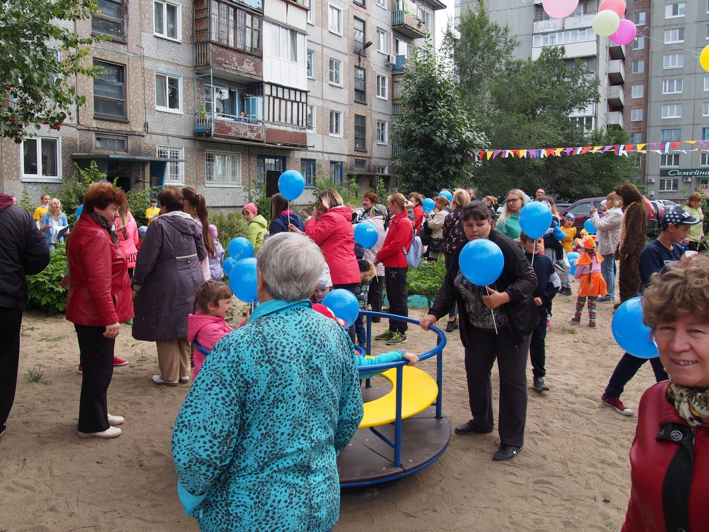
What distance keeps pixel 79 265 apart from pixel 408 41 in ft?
117

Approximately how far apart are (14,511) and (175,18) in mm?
21231

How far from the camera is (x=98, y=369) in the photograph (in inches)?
165

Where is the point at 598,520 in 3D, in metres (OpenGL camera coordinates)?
(1.54, -1.60, -3.44)

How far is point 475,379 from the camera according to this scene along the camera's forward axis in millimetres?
4391

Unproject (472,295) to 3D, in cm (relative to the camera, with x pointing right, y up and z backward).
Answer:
(90, -22, -415)

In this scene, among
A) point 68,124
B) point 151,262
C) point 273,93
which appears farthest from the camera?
point 273,93

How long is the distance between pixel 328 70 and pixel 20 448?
2745 centimetres

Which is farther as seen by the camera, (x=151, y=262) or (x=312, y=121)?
(x=312, y=121)

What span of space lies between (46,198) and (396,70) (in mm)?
26426

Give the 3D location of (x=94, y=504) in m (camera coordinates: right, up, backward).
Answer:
(-1.67, -1.54, -3.52)

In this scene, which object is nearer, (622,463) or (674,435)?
(674,435)

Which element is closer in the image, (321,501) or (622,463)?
(321,501)

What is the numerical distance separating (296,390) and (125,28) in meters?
20.6

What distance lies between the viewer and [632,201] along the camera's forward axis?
739 cm

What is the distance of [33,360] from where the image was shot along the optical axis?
21.3ft

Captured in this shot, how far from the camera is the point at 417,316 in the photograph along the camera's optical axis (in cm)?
902

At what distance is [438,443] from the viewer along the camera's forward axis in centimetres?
394

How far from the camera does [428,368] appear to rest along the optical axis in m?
6.36

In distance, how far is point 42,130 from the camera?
1667cm

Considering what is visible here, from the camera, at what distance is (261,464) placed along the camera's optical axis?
5.65 feet

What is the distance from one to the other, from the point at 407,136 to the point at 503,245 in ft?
76.3

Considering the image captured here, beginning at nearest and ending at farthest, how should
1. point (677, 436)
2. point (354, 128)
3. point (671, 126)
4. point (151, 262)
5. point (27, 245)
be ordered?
1. point (677, 436)
2. point (27, 245)
3. point (151, 262)
4. point (354, 128)
5. point (671, 126)
